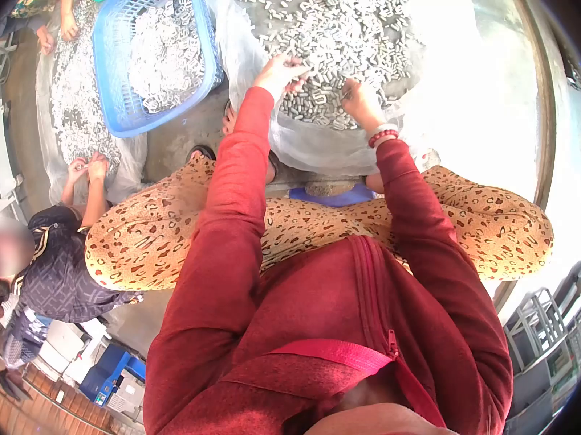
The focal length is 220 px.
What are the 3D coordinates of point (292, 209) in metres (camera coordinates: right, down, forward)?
(0.004, -0.014, 0.418)

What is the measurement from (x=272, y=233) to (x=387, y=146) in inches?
9.36

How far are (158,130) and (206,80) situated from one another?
329mm

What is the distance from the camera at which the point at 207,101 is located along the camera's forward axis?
0.49m

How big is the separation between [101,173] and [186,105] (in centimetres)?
45.8

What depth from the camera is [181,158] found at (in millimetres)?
588

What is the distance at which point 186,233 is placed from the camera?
29.7cm

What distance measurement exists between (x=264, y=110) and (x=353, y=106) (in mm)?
167

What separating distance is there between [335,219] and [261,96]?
24.1cm

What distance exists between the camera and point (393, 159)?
310mm

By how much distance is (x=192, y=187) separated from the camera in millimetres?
351

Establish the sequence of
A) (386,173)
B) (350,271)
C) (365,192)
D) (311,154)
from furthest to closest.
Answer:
(365,192)
(311,154)
(386,173)
(350,271)

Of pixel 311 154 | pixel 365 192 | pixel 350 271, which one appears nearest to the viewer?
pixel 350 271

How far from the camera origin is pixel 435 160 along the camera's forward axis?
0.48 m

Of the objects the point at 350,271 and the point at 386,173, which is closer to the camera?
the point at 350,271

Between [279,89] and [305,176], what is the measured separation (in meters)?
0.26

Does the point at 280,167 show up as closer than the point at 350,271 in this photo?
No

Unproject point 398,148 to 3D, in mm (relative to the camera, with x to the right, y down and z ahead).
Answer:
(172, -109, 312)

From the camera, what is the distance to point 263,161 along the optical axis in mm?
321

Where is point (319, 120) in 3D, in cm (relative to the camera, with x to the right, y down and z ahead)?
(6.6, -21.6, 46.3)

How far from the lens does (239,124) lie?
302 millimetres

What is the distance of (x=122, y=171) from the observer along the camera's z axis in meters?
0.56

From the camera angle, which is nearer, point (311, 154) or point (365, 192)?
point (311, 154)
